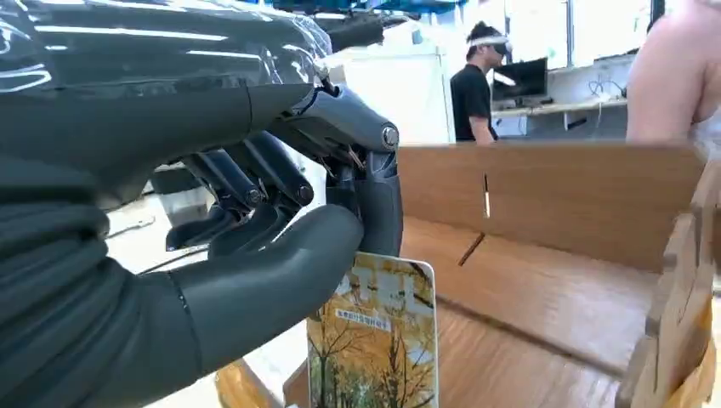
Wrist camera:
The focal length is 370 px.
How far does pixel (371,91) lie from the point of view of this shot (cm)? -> 49.3 cm
